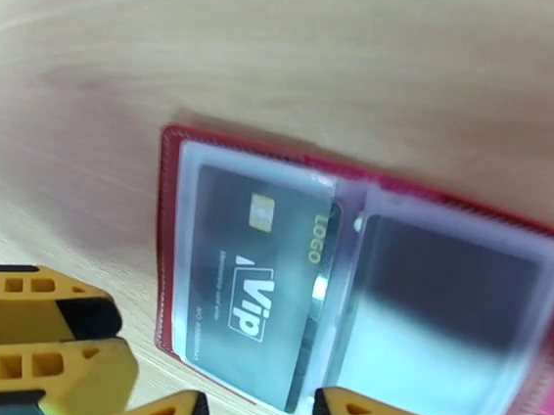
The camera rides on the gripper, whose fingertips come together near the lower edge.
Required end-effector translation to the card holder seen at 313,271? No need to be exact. To get to the card holder seen at 313,271: 0.02 m right, 0.01 m up and 0.05 m forward.
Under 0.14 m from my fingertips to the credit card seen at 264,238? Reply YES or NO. YES
